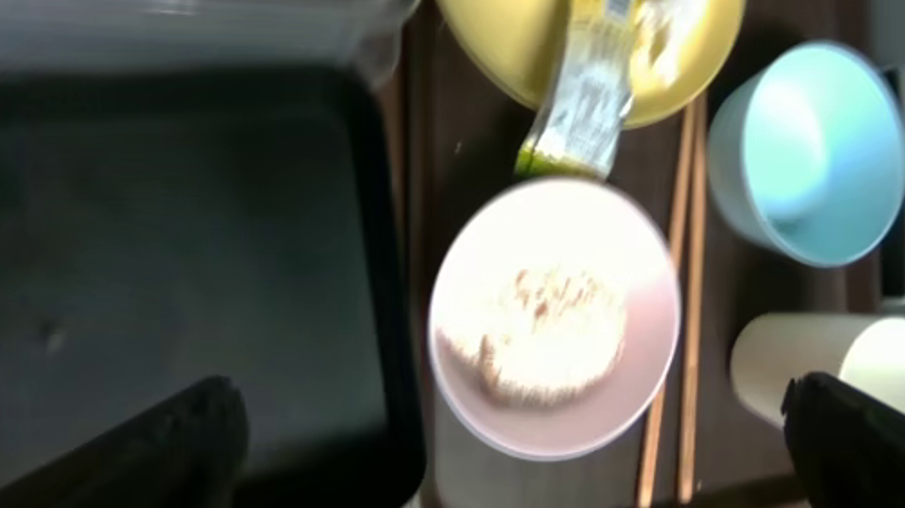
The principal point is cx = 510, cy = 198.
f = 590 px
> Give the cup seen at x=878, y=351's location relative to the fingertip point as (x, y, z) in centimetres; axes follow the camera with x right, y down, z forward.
(18.2, 4.2, 19.1)
